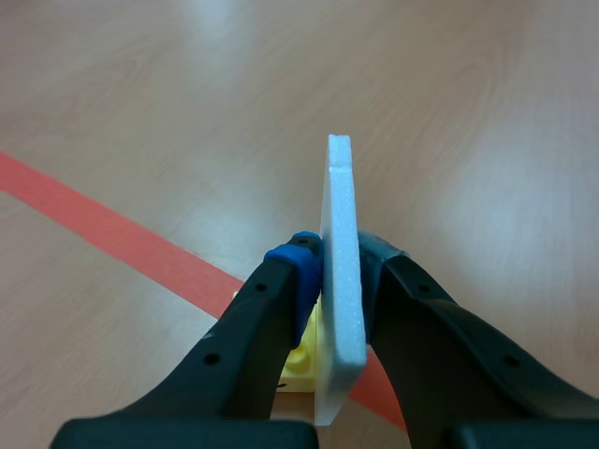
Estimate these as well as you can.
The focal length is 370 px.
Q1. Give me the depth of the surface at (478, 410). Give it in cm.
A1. 6.1 centimetres

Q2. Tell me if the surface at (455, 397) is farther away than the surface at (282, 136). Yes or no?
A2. no

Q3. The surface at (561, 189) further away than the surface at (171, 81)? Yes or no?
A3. no

